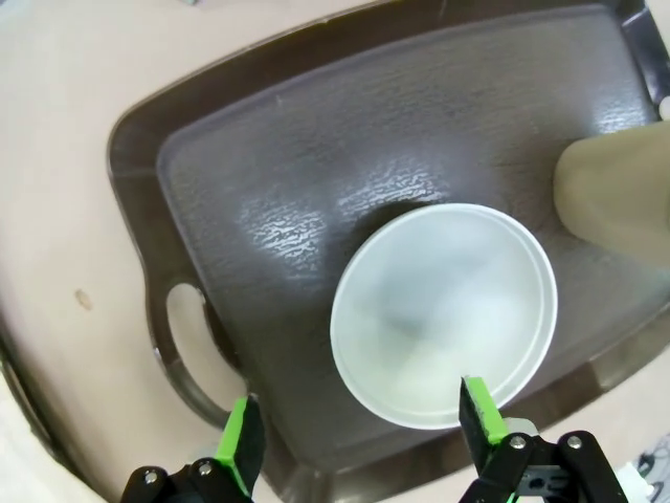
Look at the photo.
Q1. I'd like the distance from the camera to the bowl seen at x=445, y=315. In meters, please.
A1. Its depth is about 0.207 m.

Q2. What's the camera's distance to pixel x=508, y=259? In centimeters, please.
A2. Close to 18.7 cm.

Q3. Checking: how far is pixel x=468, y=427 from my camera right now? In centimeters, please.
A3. Close to 11.7 cm.

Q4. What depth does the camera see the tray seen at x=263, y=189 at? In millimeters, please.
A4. Maybe 207 mm.

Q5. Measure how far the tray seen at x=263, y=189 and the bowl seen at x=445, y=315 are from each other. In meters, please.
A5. ~0.125 m

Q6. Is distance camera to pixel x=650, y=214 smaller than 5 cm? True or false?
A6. false

